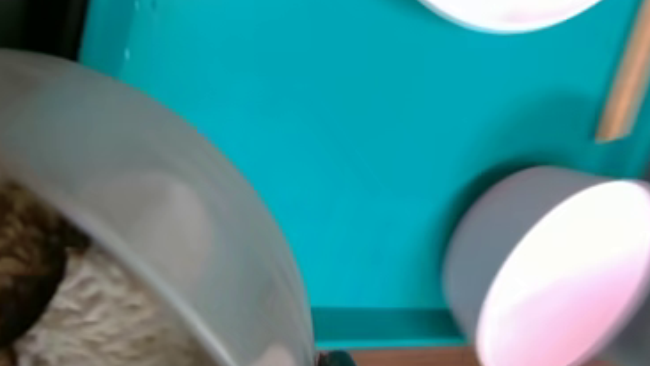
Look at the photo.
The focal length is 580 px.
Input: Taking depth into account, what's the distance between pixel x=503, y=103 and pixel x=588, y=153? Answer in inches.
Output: Taking depth into account, pixel x=503, y=103 and pixel x=588, y=153 are 3.0 inches apart.
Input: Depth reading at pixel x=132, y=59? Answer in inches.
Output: The distance between the lens and pixel x=132, y=59 is 7.8 inches.
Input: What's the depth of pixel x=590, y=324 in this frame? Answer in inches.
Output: The camera is separated from pixel x=590, y=324 by 13.1 inches.
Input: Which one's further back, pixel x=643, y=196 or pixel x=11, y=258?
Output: Checking pixel x=643, y=196 against pixel x=11, y=258, the farther from the camera turns out to be pixel x=643, y=196.
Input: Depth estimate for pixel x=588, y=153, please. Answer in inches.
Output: Pixel x=588, y=153 appears at a camera distance of 12.8 inches.
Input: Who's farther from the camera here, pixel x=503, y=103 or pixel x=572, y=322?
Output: When pixel x=503, y=103 and pixel x=572, y=322 are compared by camera distance, the farther is pixel x=572, y=322.
